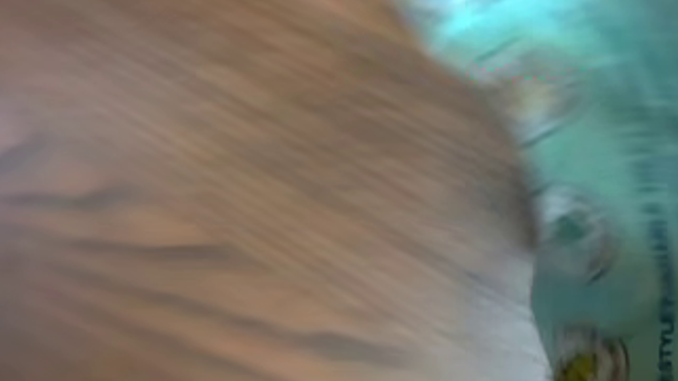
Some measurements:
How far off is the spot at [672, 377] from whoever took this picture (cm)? 8.7 cm
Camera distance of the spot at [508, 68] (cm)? 10.5 cm
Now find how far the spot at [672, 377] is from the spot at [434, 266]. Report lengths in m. 0.050 m
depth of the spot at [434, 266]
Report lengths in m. 0.127 m
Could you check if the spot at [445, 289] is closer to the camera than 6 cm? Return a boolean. False
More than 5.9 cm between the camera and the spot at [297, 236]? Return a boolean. True
